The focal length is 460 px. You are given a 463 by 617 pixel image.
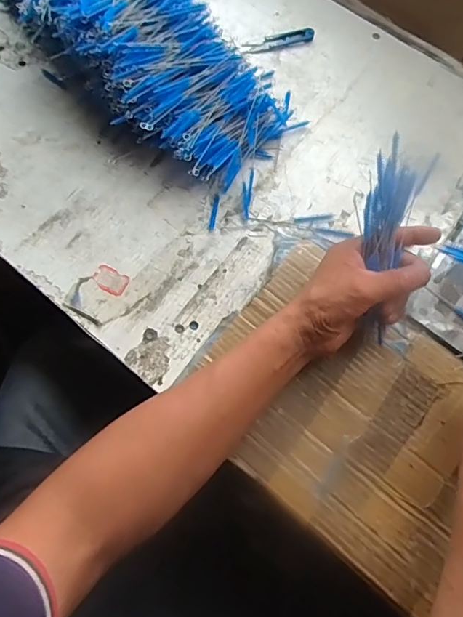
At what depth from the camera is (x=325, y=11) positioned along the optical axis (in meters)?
0.630

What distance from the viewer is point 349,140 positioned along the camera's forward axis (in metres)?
0.555

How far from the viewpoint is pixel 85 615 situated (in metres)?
0.512

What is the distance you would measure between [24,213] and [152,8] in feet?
0.896

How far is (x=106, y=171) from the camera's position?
1.709ft

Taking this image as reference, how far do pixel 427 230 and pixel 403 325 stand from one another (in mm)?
106

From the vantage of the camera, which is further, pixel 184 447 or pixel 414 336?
pixel 414 336

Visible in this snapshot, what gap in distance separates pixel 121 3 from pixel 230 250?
0.302 m

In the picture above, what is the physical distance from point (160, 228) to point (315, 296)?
0.639 ft

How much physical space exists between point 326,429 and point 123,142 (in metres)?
0.388

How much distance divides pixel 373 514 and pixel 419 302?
20.2 cm

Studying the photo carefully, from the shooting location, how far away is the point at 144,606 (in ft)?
1.786

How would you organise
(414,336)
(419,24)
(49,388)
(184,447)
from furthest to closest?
1. (419,24)
2. (49,388)
3. (414,336)
4. (184,447)

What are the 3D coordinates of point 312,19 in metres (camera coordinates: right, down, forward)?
(0.120, -0.430, 0.624)

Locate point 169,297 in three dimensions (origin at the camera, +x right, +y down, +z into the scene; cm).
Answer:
(-6.4, -1.4, 48.1)

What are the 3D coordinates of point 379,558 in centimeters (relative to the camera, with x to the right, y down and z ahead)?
(12.3, 20.2, 42.0)

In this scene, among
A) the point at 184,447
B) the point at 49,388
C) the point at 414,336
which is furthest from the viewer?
the point at 49,388

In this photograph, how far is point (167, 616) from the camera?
54.4 centimetres

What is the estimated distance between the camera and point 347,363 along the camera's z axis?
46.7 centimetres

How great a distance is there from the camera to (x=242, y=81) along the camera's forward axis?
499 mm

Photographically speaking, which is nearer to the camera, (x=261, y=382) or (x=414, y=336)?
(x=261, y=382)

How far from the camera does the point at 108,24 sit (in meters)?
0.456

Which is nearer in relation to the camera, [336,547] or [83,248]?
[336,547]
